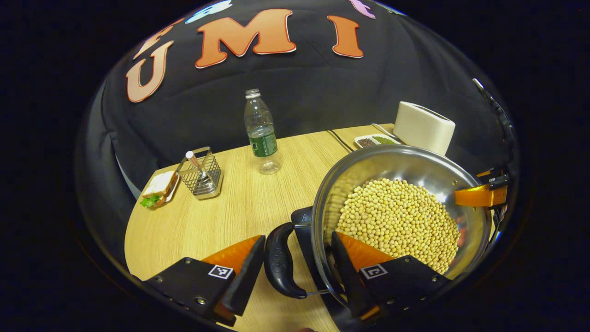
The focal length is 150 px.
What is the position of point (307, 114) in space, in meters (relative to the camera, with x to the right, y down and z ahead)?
(0.052, -0.244, 0.552)

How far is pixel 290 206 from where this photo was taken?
267mm

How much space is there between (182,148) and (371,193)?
0.697m

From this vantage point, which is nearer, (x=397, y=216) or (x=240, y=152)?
(x=397, y=216)

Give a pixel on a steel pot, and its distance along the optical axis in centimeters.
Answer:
(396, 166), 20.6 centimeters

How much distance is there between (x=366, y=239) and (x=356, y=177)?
101mm

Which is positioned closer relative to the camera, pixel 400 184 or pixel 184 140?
pixel 400 184

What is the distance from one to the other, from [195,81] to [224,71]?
126 millimetres

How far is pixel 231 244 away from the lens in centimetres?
21.3

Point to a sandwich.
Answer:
[159,186]

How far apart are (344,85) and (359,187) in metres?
0.524

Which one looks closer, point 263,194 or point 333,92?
point 263,194

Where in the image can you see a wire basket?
(203, 175)

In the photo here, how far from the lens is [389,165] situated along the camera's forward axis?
0.208m

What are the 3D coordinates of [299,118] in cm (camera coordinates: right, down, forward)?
(2.0, -22.3, 55.5)

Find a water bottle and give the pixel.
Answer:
[261, 133]

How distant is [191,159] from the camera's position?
224 millimetres

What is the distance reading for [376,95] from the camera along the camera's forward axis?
55.0 centimetres

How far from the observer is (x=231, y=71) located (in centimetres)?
35.8

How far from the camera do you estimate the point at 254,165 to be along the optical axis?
39.5cm

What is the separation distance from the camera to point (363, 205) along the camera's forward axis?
186 millimetres
